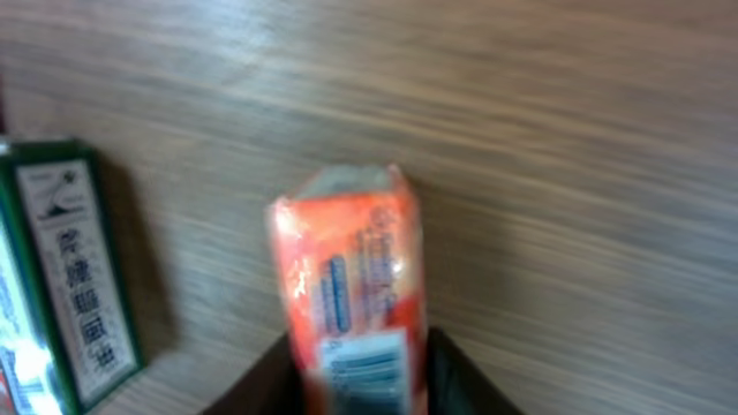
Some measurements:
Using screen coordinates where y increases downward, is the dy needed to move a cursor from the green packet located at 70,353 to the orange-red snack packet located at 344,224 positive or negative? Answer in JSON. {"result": "negative"}
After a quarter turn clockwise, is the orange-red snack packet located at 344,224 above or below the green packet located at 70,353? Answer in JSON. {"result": "below"}
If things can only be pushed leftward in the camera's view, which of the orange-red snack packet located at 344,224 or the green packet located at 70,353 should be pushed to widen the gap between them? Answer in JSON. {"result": "the green packet"}
